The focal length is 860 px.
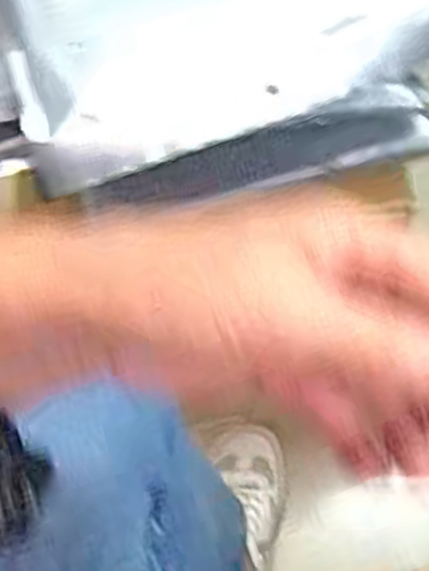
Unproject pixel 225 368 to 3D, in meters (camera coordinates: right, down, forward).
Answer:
(0.004, 0.026, 0.272)

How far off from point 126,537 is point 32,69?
0.995 ft

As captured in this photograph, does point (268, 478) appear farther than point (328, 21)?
Yes

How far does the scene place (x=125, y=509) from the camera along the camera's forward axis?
0.402 m

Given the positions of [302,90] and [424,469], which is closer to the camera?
[302,90]

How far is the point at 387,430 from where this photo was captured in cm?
84.4

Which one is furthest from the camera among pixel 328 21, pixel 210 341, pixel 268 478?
pixel 268 478

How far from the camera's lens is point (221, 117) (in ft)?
1.709

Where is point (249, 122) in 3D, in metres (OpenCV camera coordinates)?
(0.021, -0.099, 0.520)

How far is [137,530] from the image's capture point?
1.381 ft

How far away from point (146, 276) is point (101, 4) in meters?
0.346

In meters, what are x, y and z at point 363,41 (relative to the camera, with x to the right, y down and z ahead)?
(0.095, -0.155, 0.535)

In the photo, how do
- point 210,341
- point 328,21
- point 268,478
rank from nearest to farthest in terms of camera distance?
point 210,341 < point 328,21 < point 268,478

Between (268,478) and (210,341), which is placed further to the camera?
(268,478)

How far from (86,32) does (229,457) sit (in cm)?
42.5

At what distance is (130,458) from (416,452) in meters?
0.511

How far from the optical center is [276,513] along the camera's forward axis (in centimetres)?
78.8

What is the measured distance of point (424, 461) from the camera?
2.744ft

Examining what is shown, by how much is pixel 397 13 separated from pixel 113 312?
0.363 metres

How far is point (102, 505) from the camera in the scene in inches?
15.06

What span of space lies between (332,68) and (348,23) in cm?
3.0

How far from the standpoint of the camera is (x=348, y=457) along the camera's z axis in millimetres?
854

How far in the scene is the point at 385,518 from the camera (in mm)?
839
